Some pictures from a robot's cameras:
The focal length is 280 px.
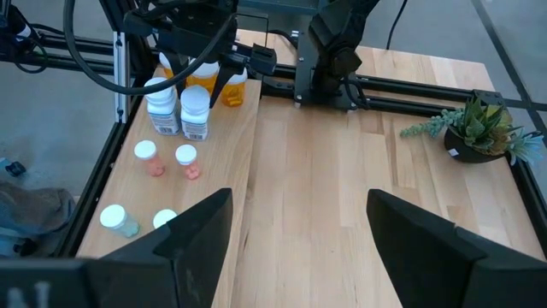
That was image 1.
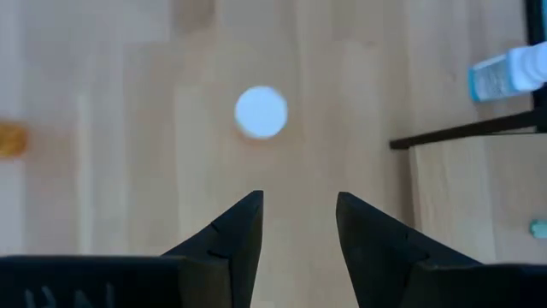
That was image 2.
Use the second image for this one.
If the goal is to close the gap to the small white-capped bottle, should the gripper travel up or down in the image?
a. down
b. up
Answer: b
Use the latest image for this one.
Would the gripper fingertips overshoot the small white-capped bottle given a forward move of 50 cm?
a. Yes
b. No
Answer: a
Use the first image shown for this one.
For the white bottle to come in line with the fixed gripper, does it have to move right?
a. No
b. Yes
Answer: b
